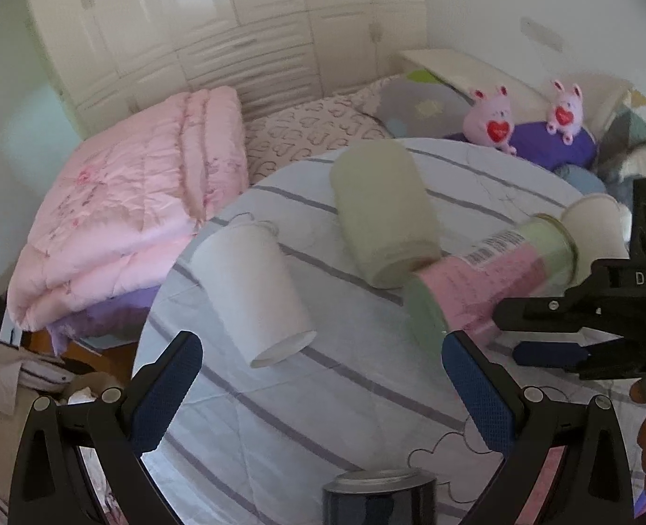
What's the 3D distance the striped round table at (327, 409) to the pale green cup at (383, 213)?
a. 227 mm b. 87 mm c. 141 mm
c
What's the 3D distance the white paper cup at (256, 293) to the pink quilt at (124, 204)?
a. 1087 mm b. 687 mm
b
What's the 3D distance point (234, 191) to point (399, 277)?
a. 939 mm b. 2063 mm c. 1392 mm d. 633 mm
d
